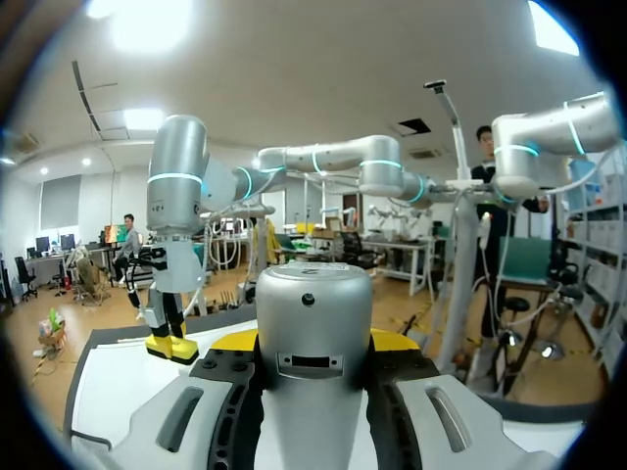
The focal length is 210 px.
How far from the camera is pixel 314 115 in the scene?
2.605m

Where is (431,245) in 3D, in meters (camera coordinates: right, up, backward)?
(2.121, -0.055, -3.501)

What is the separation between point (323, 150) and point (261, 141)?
11.345ft

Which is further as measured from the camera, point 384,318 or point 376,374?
point 384,318

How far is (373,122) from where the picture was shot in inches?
108.08

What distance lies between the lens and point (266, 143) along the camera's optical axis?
11.787ft

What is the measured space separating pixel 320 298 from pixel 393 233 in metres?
3.503

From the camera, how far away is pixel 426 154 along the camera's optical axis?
374.2cm

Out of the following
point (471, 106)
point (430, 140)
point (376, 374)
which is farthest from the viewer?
point (430, 140)

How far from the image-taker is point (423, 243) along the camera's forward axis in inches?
121.61

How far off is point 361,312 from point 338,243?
387.1 centimetres

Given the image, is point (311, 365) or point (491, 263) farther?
point (491, 263)

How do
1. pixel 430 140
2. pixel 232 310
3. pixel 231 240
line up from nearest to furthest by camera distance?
pixel 232 310, pixel 430 140, pixel 231 240

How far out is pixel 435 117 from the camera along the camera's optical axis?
89.46 inches

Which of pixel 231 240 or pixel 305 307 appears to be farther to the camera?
pixel 231 240

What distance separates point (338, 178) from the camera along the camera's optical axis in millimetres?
5398

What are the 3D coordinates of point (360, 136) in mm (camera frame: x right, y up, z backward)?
(740, 1895, -3324)

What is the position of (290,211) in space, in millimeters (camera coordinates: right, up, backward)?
(-714, 795, -5192)

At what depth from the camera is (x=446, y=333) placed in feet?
2.697

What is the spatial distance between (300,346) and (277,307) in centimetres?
1.7

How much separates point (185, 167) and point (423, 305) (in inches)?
107.29

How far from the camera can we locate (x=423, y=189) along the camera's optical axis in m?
0.703

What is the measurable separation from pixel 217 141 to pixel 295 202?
2534 millimetres
